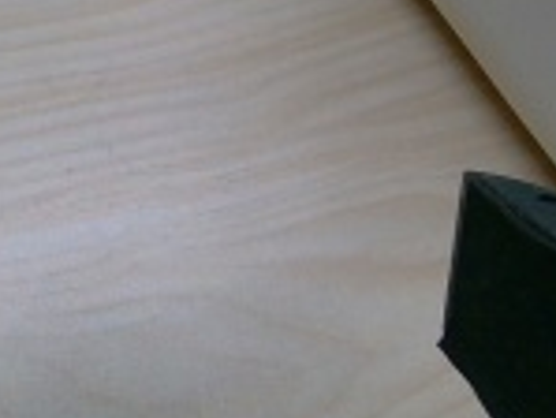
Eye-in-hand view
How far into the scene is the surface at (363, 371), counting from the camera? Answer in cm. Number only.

17.1

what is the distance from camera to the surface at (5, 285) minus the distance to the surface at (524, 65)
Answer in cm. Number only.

-4.1

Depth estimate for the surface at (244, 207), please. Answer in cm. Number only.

18.4

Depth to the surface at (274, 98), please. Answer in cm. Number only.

20.4

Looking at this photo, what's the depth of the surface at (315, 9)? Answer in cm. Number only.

22.5

